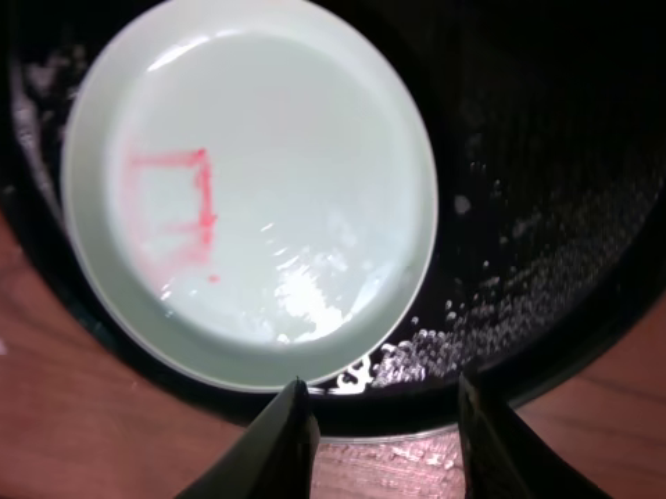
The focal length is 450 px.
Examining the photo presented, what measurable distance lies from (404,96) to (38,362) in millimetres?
283

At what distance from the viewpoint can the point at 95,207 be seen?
24.5 cm

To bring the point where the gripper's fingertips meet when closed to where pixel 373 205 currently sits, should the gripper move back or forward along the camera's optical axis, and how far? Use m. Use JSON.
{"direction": "forward", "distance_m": 0.118}

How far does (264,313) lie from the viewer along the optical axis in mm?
240

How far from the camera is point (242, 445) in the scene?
68 mm

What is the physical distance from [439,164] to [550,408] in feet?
0.435

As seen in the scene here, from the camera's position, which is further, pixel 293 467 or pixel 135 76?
pixel 135 76

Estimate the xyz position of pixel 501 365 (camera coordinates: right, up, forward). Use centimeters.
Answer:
(8.1, -5.6, 21.1)

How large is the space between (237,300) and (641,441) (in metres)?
0.213

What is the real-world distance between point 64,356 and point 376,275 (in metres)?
0.212

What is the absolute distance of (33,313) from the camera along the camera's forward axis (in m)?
0.296

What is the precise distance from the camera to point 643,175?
0.179m

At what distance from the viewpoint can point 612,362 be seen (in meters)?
0.201

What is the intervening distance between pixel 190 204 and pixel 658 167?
0.219m

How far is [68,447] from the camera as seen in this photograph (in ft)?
1.028

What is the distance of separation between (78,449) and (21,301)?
0.343ft

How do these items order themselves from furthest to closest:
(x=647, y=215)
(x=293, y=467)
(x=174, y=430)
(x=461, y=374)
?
(x=174, y=430) → (x=461, y=374) → (x=647, y=215) → (x=293, y=467)

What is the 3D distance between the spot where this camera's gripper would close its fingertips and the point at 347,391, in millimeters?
148

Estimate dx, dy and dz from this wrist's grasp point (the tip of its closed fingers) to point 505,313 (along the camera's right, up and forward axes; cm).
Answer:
(7.4, 0.4, 11.3)

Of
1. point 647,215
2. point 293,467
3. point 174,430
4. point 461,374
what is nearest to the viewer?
point 293,467

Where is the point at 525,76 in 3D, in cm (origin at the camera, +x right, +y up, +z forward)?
(8.2, 7.4, 18.5)

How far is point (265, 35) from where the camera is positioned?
210 millimetres

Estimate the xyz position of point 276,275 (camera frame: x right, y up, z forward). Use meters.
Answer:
(-0.028, -0.013, 0.234)

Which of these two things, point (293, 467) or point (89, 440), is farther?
point (89, 440)

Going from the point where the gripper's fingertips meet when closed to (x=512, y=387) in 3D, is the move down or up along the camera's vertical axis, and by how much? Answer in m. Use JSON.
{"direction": "down", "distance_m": 0.030}

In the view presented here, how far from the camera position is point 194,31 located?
8.60 inches

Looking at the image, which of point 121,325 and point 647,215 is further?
point 121,325
